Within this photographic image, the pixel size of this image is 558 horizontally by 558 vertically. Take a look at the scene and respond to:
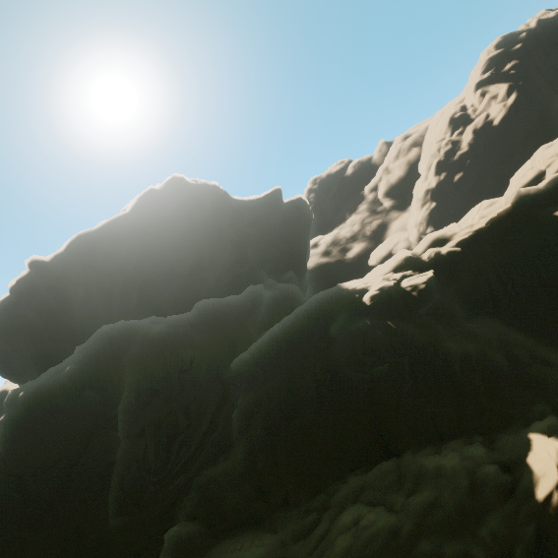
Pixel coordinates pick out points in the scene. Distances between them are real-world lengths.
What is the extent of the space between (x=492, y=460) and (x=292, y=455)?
9206 mm

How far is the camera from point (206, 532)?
50.8 feet

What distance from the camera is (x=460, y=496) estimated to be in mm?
10388

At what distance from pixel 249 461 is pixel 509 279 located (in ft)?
64.1

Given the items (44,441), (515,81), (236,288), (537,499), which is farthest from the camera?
(515,81)

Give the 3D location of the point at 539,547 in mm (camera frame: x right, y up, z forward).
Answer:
(7297, -7537, 8511)

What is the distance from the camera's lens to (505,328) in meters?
17.7

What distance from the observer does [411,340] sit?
16.0 m

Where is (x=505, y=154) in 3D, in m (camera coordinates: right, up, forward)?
(40.04, 22.01, 56.06)

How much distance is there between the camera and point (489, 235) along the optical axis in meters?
20.5

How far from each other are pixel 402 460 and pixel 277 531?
671cm

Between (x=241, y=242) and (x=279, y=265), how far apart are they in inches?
289

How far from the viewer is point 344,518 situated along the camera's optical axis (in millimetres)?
12095

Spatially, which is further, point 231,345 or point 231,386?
point 231,345

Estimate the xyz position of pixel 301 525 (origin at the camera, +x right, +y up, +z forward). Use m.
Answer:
(1.01, -11.15, 13.89)

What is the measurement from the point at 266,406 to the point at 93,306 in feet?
98.1

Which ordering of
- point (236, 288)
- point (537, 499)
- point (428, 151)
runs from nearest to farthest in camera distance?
point (537, 499) → point (236, 288) → point (428, 151)

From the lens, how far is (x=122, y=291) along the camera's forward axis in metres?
35.3

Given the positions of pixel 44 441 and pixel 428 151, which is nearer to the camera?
pixel 44 441

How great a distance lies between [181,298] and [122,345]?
1732 centimetres

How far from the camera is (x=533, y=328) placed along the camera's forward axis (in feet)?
59.3

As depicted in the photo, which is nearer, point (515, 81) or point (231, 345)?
point (231, 345)

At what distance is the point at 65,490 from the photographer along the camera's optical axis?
17.5 metres
